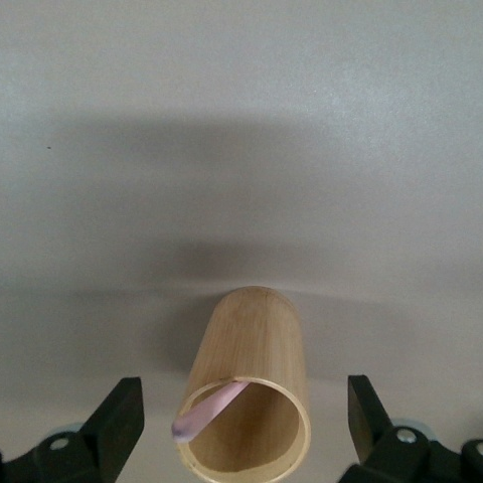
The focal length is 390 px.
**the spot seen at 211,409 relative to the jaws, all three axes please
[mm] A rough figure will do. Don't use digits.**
twenty-two millimetres to the left, then thirty-eight millimetres down, then forty-seven millimetres forward

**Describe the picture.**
A light wooden cylindrical holder with a pink item sticking out of it is on a plain pale surface, between two black gripper fingers.

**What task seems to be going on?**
Handling a wooden cup-like holder with a pink item in it

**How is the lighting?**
The lighting is soft and fairly dim, with blurry shadows on the pale surface.

